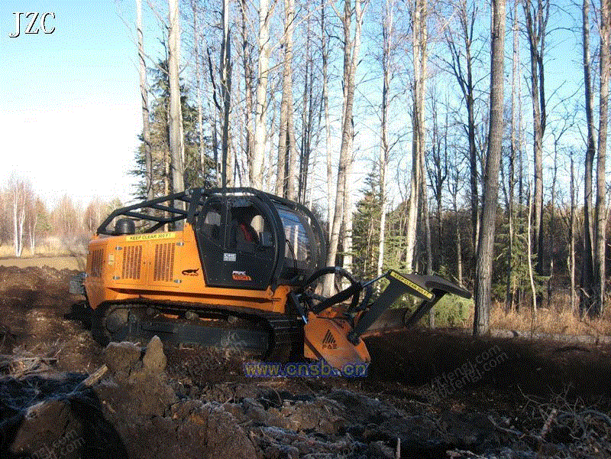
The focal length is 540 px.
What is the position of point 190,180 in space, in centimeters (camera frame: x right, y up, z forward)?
(-519, 223, 2445)

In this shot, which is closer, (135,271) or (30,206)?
(135,271)

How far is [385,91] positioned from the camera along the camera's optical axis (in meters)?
20.1

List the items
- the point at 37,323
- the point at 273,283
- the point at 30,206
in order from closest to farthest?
the point at 273,283
the point at 37,323
the point at 30,206

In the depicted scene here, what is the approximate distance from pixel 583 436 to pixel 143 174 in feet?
86.1

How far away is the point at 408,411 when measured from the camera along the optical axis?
593 centimetres

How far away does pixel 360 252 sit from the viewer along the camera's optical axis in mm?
21062

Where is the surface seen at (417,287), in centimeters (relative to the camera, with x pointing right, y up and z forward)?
(142, -73, 689)

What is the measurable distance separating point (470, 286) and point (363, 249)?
7.64m

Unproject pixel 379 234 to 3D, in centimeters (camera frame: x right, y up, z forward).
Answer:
(280, -19, 2038)

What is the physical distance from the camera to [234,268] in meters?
8.27

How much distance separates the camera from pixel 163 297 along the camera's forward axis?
29.2 ft

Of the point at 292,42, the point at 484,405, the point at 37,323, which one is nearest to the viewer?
the point at 484,405

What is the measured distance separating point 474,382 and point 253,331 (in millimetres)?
3245

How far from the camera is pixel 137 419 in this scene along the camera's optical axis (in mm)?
3980

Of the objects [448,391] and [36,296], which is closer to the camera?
[448,391]

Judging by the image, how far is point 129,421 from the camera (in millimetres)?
3938

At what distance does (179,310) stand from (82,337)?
230 cm

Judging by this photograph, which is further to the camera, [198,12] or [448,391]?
[198,12]

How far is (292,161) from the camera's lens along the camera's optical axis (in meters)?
24.1

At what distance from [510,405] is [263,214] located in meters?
4.25

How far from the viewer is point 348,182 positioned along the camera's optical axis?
17.6 m

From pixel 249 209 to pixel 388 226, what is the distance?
2249 centimetres
